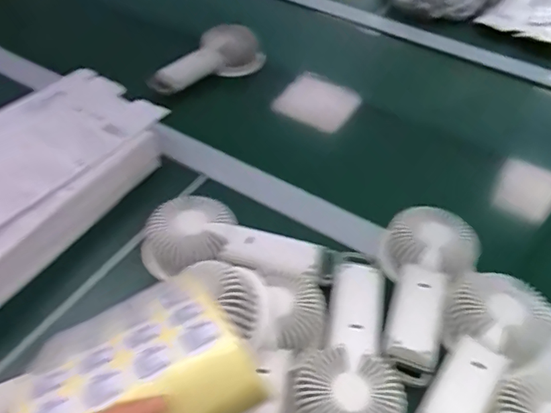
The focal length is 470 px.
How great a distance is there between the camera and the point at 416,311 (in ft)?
1.35

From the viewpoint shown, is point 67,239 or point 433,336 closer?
point 433,336

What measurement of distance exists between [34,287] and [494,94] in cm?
135.3

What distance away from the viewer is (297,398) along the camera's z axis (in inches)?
13.69

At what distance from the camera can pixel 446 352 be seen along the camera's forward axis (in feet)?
1.29

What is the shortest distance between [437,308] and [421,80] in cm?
106.6

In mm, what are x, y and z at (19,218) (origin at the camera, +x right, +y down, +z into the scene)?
(-229, 11, 422)

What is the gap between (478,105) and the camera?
145.1 centimetres

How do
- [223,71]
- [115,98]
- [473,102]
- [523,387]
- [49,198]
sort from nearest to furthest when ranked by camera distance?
[523,387]
[49,198]
[115,98]
[223,71]
[473,102]

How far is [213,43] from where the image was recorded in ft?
2.21

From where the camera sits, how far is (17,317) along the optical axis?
420 mm

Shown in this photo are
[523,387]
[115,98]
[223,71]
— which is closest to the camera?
[523,387]

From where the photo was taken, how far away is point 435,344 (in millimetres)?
394

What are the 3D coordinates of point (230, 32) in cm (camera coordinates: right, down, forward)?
(-6.4, -24.9, 67.5)

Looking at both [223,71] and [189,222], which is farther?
[223,71]

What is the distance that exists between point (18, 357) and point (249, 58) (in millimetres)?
499

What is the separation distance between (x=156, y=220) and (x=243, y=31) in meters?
0.36

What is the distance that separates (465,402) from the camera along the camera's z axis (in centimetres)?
36.0

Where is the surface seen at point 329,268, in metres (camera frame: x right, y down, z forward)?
(0.051, 0.058, 0.442)

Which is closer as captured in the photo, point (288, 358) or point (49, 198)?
point (288, 358)

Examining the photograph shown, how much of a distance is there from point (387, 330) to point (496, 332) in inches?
3.41

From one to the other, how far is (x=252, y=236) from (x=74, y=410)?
0.25 m

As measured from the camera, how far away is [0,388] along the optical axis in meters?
0.35
